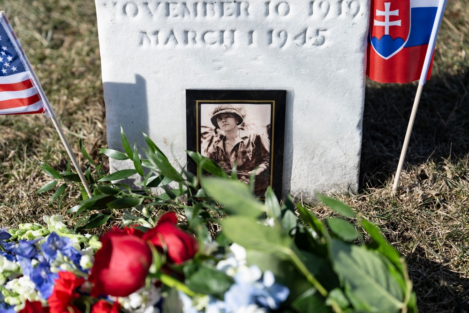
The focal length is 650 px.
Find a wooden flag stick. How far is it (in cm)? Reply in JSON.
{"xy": [57, 127], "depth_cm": 79.1}
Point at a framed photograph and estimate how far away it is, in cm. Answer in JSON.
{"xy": [239, 133], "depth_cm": 83.9}
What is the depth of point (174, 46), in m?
0.798
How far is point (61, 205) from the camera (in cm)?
87.2
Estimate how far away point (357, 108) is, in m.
0.823
